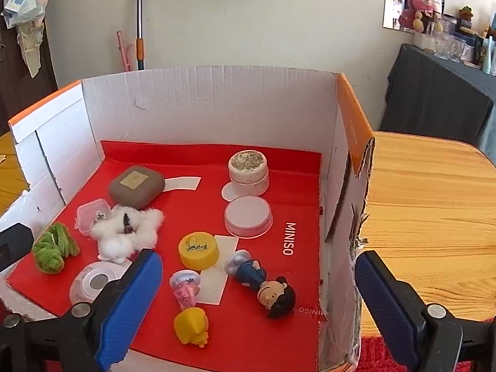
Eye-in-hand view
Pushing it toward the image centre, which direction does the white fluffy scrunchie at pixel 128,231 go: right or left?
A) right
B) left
A) right
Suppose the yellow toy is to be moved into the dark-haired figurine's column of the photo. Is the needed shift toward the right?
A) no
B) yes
B) yes
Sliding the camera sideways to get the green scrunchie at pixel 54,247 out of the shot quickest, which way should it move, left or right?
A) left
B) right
B) right
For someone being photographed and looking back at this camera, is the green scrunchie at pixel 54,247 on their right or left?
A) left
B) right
B) right
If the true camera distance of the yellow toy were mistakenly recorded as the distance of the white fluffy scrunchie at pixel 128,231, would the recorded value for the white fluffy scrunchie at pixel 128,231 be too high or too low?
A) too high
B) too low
B) too low
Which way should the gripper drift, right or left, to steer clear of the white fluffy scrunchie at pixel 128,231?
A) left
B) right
B) right
